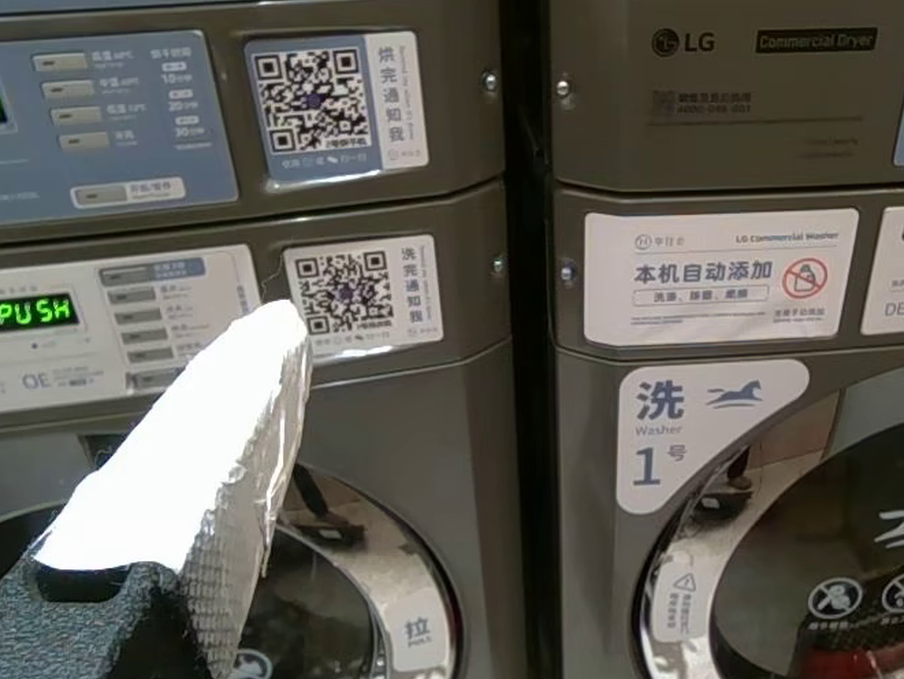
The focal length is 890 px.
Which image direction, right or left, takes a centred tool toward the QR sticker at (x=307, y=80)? left
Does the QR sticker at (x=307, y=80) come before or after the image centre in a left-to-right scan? before
